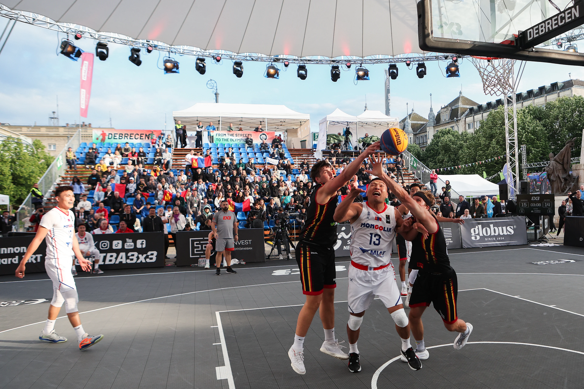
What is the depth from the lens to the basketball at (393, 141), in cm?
379.1
